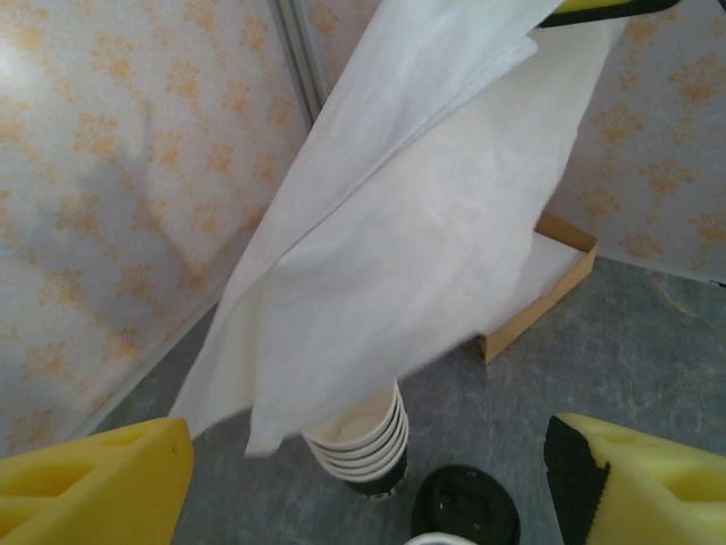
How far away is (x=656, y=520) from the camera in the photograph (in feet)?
0.191

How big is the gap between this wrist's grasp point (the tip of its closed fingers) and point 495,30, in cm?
10.3

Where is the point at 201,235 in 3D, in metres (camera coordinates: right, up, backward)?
(-0.245, 0.060, -0.699)

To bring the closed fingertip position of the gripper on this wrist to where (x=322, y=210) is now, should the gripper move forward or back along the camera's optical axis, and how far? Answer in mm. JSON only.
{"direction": "forward", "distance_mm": 30}

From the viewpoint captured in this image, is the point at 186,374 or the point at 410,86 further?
the point at 186,374

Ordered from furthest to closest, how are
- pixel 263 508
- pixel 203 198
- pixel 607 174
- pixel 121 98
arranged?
pixel 203 198, pixel 607 174, pixel 121 98, pixel 263 508

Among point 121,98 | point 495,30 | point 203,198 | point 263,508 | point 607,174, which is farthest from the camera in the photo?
point 203,198

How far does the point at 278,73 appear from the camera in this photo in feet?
2.398

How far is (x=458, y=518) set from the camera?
366mm

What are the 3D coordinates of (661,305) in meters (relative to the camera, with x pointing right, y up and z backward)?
(0.378, -0.040, -0.548)

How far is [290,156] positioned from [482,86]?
0.736 meters

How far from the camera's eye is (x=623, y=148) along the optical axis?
1.864ft

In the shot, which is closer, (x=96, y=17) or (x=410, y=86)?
(x=410, y=86)

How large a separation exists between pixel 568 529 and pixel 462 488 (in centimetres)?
33.8

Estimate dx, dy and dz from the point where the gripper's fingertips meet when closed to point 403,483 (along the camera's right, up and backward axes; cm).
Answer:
(4.7, -18.5, -37.3)

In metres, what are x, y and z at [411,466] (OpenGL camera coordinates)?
(0.058, -0.206, -0.477)

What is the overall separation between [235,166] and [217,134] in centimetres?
6.1

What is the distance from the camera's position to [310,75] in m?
0.747

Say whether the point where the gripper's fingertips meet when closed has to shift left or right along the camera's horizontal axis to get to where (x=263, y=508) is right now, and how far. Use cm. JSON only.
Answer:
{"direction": "left", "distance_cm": 10.2}

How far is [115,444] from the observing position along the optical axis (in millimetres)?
79

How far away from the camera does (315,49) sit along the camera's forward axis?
720mm

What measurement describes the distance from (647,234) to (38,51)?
2.576 feet

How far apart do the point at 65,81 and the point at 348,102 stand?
513 mm

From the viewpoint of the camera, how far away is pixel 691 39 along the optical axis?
455 millimetres

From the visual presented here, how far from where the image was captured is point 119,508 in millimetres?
71

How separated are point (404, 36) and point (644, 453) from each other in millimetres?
107

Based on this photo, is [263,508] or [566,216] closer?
[263,508]
